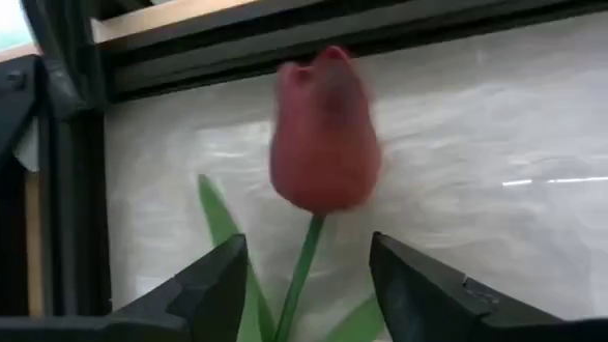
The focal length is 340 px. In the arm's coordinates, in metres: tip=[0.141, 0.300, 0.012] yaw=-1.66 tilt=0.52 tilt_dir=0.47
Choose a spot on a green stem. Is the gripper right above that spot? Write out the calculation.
Green stem: pixel (308, 253)
Spot straight below the gripper: (318, 245)
Offset right in the picture: about -0.004 m
Offset up in the picture: about -0.003 m
Picture right, in the arm's axes = (cos(yaw), sin(yaw)) = (cos(-1.66), sin(-1.66)) = (-0.089, -0.996)
Picture up, in the arm's axes = (-sin(yaw), cos(yaw)) = (0.996, -0.089)
Move = offset right * picture right + offset up * picture up = -0.004 * (-0.089, -0.996) + (-0.003) * (0.996, -0.089) = (-0.003, 0.004) m
Goal = tip + move = (0.141, 0.300) + (-0.003, 0.004) = (0.138, 0.304) m
Distance to move = sqrt((-0.003)^2 + 0.004^2) = 0.005 m
Lined up (within 0.02 m)? 0.005 < 0.02, so yes
